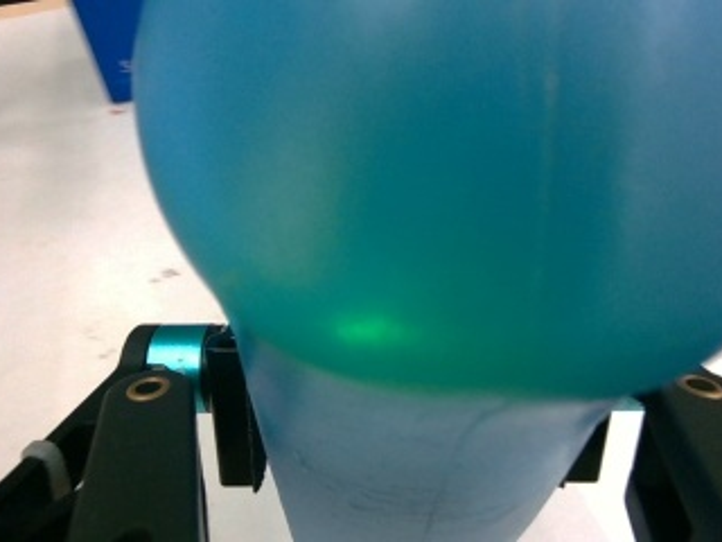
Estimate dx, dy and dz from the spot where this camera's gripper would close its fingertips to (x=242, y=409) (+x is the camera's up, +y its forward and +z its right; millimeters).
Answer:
(-18, -26, -25)

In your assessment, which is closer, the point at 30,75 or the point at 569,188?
the point at 569,188

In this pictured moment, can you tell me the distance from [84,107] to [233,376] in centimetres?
40.9

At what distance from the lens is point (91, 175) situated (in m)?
0.34

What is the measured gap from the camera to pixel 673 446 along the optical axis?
0.07 metres

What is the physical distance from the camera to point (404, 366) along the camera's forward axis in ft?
0.18

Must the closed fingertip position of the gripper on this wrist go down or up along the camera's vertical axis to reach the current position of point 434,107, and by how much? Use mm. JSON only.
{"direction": "up", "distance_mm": 22}

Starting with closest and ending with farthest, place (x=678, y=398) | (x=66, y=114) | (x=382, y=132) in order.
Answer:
(x=382, y=132) < (x=678, y=398) < (x=66, y=114)

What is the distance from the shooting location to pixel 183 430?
0.197 ft

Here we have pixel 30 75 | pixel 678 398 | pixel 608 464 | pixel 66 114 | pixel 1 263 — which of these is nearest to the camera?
pixel 678 398

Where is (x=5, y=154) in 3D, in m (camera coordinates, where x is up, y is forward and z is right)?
(0.088, 0.357, -0.269)

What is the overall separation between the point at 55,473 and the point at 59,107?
430mm

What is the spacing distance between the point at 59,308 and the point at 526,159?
0.29 meters

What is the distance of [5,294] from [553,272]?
0.32 m

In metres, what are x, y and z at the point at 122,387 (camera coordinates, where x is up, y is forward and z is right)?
(-0.016, 0.068, -0.034)

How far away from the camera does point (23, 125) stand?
0.38 meters

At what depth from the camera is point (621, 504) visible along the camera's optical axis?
21.9 centimetres

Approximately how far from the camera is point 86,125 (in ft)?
1.25

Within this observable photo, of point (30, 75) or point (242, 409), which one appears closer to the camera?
point (242, 409)

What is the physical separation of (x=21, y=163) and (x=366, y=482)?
39.3 centimetres

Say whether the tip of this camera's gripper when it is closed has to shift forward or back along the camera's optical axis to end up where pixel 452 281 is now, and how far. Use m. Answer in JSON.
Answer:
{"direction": "back", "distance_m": 0.061}

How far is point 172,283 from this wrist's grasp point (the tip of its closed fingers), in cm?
20.8

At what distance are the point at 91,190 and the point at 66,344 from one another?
0.13 m

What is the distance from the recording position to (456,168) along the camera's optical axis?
4.9 centimetres

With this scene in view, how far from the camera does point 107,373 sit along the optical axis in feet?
0.81

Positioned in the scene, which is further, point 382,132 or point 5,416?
point 5,416

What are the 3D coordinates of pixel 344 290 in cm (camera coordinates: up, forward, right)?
(-0.2, 5.2, -0.2)
